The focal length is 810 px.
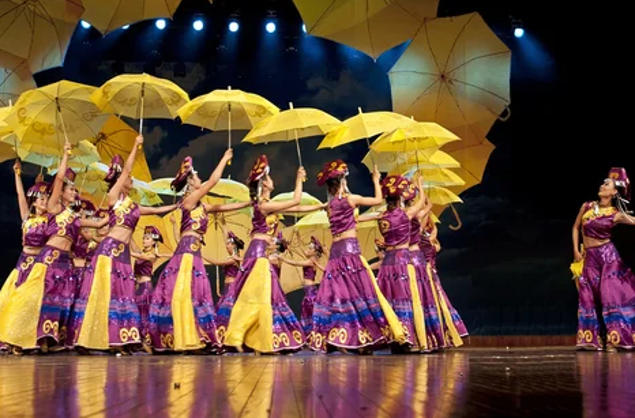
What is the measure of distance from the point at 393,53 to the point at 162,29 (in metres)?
3.44

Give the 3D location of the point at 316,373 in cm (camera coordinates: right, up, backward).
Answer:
(0, -79, -392)

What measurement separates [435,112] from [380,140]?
2.56 meters

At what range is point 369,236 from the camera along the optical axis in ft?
36.6

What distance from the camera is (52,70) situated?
38.9 ft

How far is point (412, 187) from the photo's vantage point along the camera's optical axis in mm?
7499

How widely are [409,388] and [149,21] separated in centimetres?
987

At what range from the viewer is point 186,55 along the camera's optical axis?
11.8m

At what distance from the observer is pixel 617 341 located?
7.69 m

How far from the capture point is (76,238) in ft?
25.0

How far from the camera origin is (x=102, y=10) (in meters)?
10.3

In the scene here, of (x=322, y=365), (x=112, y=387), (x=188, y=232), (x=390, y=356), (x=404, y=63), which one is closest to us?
(x=112, y=387)

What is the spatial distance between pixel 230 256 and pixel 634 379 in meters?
6.84

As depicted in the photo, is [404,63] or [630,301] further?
[404,63]

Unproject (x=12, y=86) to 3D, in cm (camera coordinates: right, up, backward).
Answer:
(-390, 157, -1027)

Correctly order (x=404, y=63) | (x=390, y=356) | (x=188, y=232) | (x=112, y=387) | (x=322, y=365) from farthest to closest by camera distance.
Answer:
(x=404, y=63)
(x=188, y=232)
(x=390, y=356)
(x=322, y=365)
(x=112, y=387)

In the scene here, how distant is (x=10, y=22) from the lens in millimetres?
10031

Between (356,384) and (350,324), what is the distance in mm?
3446

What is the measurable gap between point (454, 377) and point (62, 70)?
9.76 meters

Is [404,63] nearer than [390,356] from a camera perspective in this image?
No

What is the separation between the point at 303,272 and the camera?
36.0 ft

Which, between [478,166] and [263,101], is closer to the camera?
[263,101]

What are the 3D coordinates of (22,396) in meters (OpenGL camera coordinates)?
(-0.97, -0.62, -2.67)
